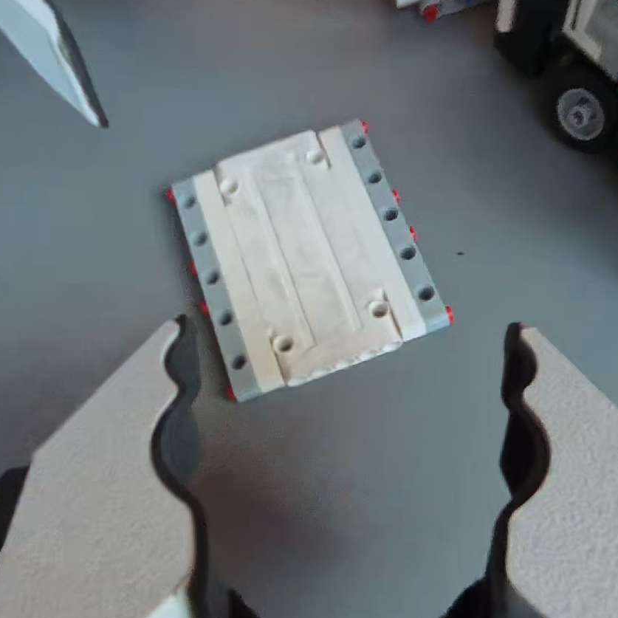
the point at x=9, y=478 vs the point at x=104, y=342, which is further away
the point at x=104, y=342
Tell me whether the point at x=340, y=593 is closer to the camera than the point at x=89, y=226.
yes
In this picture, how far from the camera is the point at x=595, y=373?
177mm
